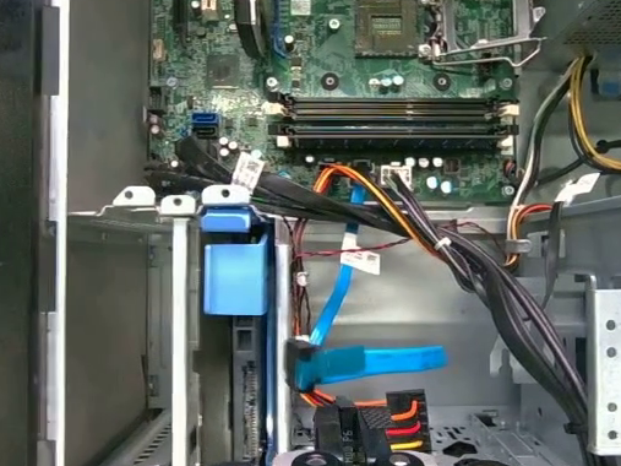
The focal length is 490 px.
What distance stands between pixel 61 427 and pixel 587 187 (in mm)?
253

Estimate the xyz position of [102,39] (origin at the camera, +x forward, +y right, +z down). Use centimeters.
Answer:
(24.5, -10.4, -9.7)

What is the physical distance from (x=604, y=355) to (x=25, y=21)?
23.5 centimetres

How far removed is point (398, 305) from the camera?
13.19 inches

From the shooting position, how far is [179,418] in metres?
0.180

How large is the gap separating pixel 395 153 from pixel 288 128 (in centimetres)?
7.0

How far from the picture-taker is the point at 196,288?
0.186 meters

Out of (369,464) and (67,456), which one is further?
(67,456)

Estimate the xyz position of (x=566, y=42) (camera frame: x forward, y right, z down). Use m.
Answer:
(0.292, 0.155, -0.116)

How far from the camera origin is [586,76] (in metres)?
0.332

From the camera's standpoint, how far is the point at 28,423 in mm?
161

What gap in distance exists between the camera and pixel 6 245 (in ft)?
0.536

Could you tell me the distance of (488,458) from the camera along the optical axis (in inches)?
10.47

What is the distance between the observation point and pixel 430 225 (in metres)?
0.265

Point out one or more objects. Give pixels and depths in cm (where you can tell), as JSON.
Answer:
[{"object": "blue cable", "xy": [358, 362]}, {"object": "motherboard", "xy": [395, 77], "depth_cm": 31.6}]

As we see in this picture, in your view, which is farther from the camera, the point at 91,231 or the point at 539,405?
the point at 539,405

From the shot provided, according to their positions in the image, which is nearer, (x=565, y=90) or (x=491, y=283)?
(x=491, y=283)

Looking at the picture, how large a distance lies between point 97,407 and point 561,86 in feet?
1.088
